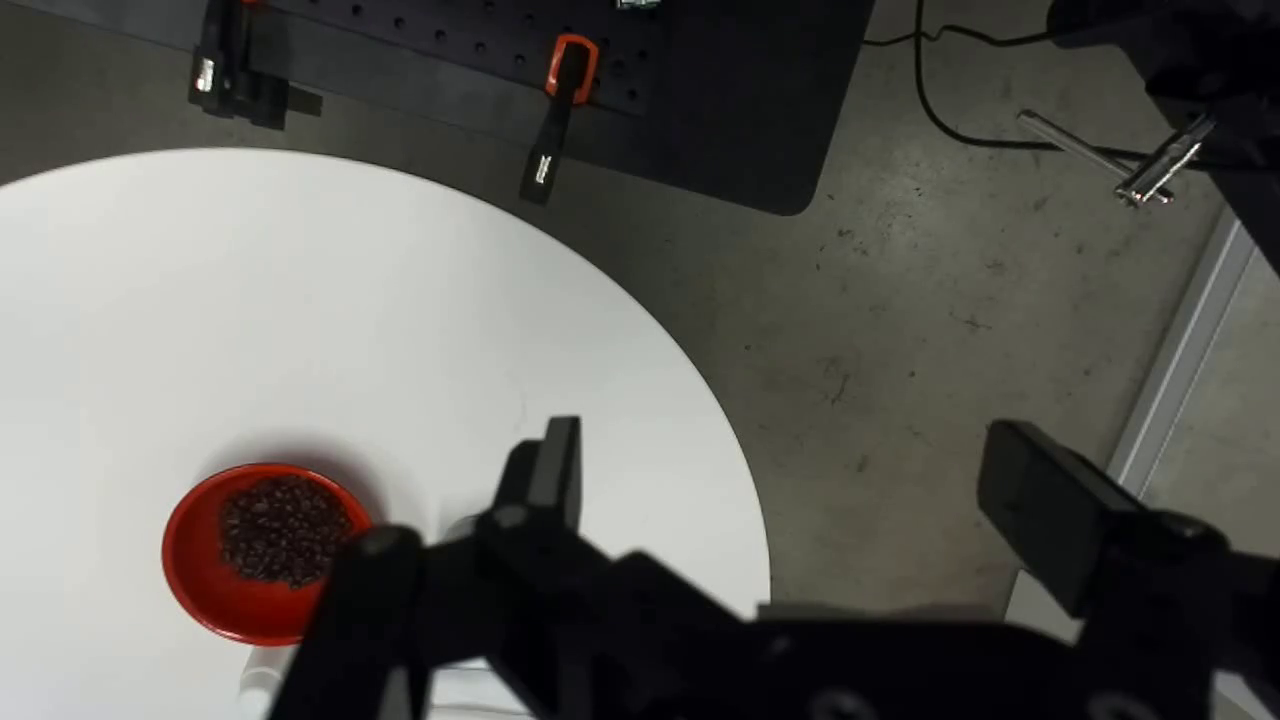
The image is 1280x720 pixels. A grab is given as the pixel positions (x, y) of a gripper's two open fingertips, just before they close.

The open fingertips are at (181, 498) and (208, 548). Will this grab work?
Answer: No

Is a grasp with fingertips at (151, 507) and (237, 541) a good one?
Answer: Yes

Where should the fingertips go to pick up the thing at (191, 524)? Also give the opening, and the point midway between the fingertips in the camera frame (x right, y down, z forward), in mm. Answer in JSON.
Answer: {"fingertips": [[176, 488], [229, 516]], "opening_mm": 45, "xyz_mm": [-353, 113, 593]}

